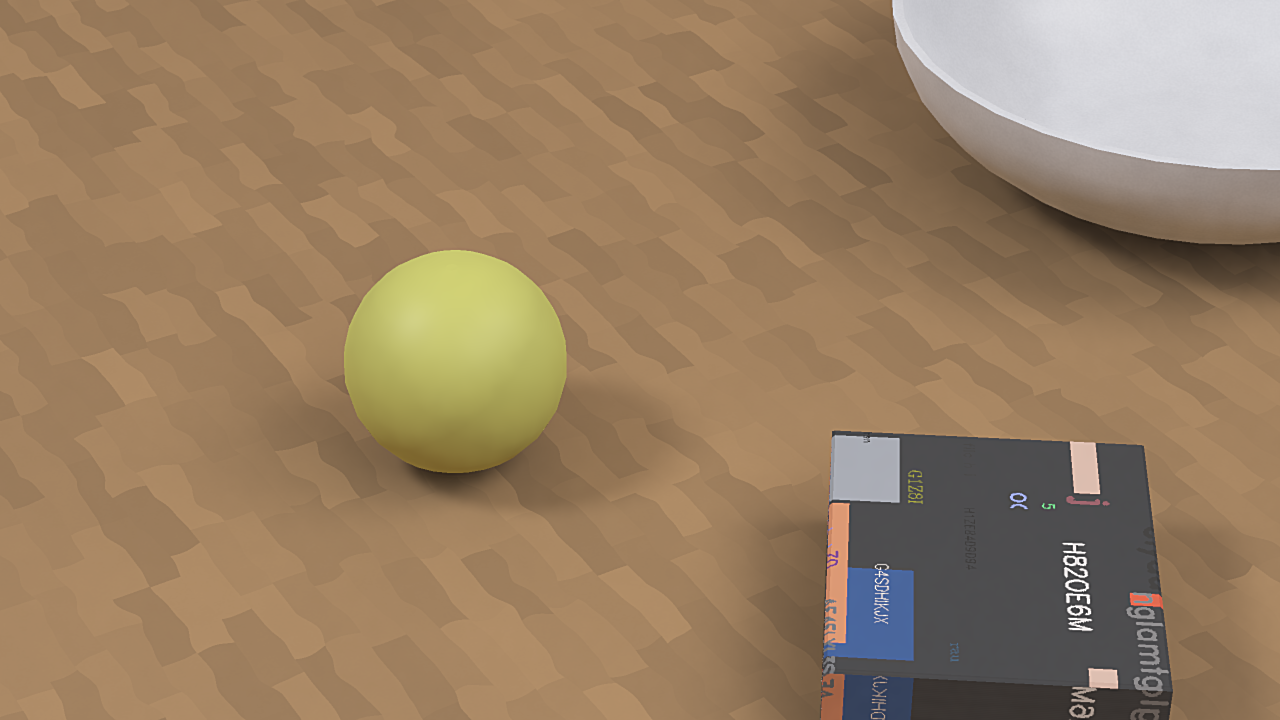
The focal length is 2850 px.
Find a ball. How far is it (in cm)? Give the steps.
Location: (455, 361)
Endpoints: (344, 361), (566, 361)
Size in pixels = 566 - 344 = 222 px
Real size ≈ 5.6 cm
Distance from the camera = focal length · real size / size in pixels = 2850 · 5.6 / 222 = 71.9 cm
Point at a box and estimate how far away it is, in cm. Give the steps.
Location: (991, 581)
Endpoints: (826, 575), (1158, 575)
Size in pixels = 1158 - 826 = 332 px
Real size ≈ 7.6 cm
Distance from the camera = focal length · real size / size in pixels = 2850 · 7.6 / 332 = 65.2 cm
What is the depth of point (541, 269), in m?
0.816
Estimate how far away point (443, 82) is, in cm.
90.9
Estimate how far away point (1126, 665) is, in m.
0.629
